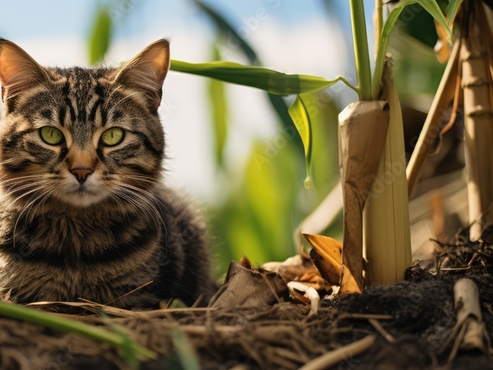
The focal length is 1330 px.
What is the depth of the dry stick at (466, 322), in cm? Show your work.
Opposite edges: (467, 278), (485, 353)
Actual size ≈ 3.9 cm
Apparent size = √((485 - 467)² + (353 - 278)²) = 77 px
Distance = focal length · actual size / apparent size = 1330 · 3.9 / 77 = 67.4 cm
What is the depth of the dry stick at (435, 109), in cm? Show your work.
Opposite edges: (459, 54), (407, 192)
Actual size ≈ 8.5 cm
Apparent size = √((459 - 407)² + (192 - 54)²) = 147 px
Distance = focal length · actual size / apparent size = 1330 · 8.5 / 147 = 76.9 cm
